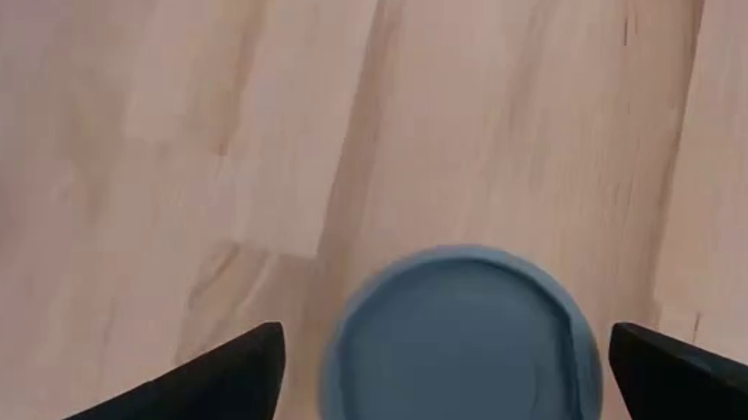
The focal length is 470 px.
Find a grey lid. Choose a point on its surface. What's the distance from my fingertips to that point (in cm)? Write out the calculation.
Where the fingertips would meet: pixel (456, 338), depth: about 10.9 cm
Grey lid: pixel (460, 406), depth: about 11.1 cm
Ahead = object depth - fingertip depth = 11.1 - 10.9 = 0.2 cm
Right of the fingertips: about 0.1 cm
Down from the fingertips: about 1.6 cm
Straight-line distance = sqrt(ahead^2 + right^2 + down^2) = sqrt(0.2^2 + 0.1^2 + 1.6^2) = 1.6 cm
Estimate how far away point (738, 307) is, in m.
0.194
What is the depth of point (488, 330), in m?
0.112
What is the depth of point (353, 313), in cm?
11.2
